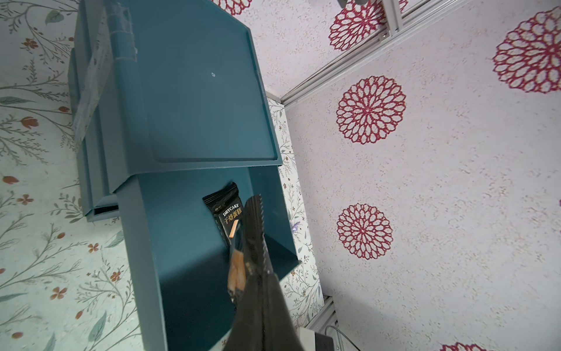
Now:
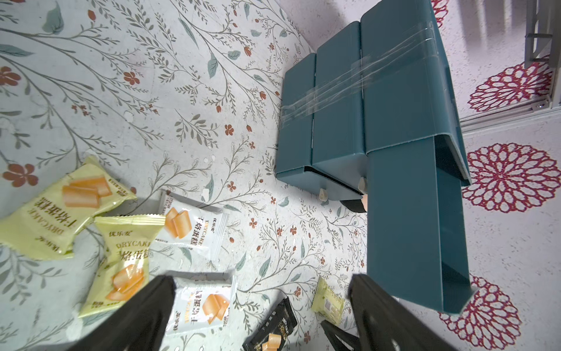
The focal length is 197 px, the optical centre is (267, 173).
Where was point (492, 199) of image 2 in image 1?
[364, 133]
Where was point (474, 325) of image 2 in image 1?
[365, 243]
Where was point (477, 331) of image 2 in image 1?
[368, 247]
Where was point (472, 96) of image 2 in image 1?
[330, 38]
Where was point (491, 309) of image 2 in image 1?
[374, 227]
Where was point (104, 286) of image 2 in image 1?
out of view
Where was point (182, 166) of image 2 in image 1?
out of view
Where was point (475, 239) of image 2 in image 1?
[358, 172]
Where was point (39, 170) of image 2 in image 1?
out of view
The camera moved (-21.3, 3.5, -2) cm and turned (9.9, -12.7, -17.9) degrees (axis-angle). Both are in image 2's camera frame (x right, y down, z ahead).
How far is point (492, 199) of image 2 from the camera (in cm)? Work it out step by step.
In image 1: (364, 133)
Lens distortion: small
Without the rotation = (364, 133) rotated by (-9.9, 12.7, 17.9) degrees = (428, 207)
Parallax in x = 428 - 492 = -64 px
Pixels from centre = 428 - 267 = 161 px
Depth = (focal length * move right - pixels from centre * move ahead) / parallax = (197 * (-21.3) - 161 * (-2)) / (-64) = (-4196.1 - (-322)) / (-64) = -3874.1 / (-64) = 60.5 cm
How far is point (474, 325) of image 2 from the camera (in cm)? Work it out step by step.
In image 1: (365, 243)
Lens distortion: small, but non-square pixels can throw off triangulation
Depth ≈ 54.6 cm
